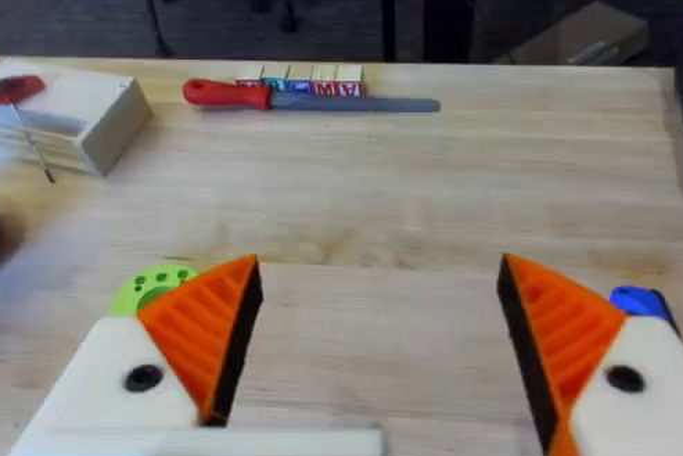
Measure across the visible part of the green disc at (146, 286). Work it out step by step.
Physical size ≈ 7.0 cm
Opposite edges: (110, 309), (180, 266)
Apparent size = sqrt((180 - 110)^2 + (309 - 266)^2) = 82 px
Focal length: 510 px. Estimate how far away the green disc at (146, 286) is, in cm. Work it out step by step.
Depth = focal length * physical size / apparent size = 510 * 7.0 / 82 = 43.5 cm
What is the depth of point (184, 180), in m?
0.560
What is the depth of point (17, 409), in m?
0.419
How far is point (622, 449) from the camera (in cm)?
10.1
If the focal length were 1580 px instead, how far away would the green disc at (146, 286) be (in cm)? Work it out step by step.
Depth = focal length * physical size / apparent size = 1580 * 7.0 / 82 = 134.9 cm
